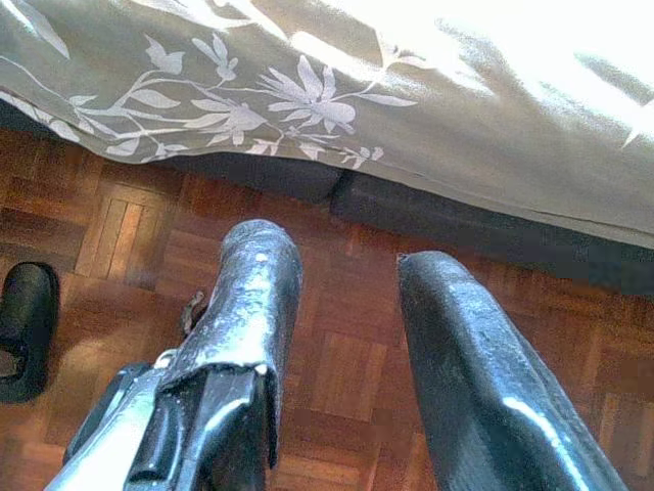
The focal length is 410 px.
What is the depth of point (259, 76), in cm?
31.4
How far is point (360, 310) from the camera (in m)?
0.737
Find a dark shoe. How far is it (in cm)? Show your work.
Location: (26, 327)
Opposite edges: (29, 262), (29, 400)
Size in the image = 400 - 262 = 138 px
True size ~ 21.7 cm
Depth = focal length * true size / size in the image = 410 * 21.7 / 138 = 64.5 cm
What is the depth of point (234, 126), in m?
0.398
